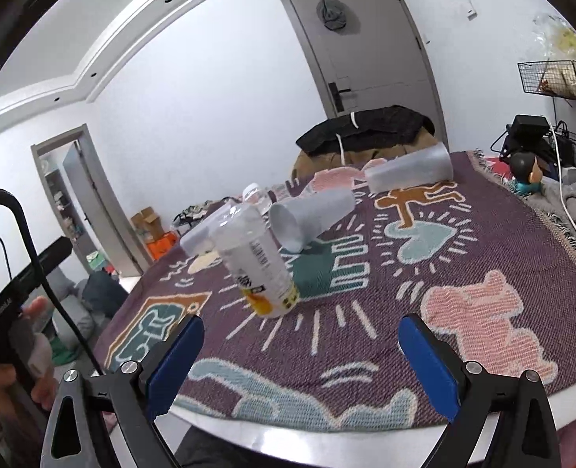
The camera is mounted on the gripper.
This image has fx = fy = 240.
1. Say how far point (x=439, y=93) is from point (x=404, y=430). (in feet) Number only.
6.4
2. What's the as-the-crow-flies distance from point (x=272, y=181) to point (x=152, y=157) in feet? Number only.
4.3
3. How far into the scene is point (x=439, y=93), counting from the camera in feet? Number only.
4.3
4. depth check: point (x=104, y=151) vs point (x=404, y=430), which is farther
point (x=104, y=151)
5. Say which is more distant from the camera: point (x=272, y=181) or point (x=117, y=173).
point (x=117, y=173)
